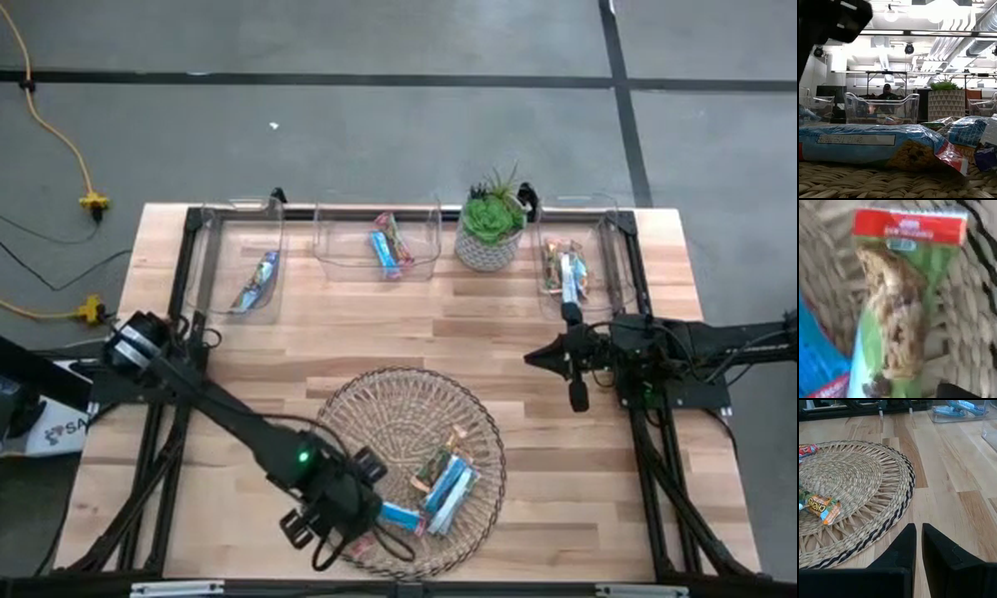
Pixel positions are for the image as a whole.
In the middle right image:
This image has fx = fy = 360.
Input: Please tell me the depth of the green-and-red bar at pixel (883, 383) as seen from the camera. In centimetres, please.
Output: Approx. 12.9 cm.
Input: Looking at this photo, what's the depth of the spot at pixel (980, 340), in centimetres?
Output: Approx. 16.4 cm.
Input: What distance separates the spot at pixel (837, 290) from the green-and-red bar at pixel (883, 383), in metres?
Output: Approx. 0.048 m.
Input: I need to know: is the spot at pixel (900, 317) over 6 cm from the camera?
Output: Yes.
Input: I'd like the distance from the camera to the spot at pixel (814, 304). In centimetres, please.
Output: Approx. 15.3 cm.
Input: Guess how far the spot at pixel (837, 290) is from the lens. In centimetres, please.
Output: Approx. 15.6 cm.
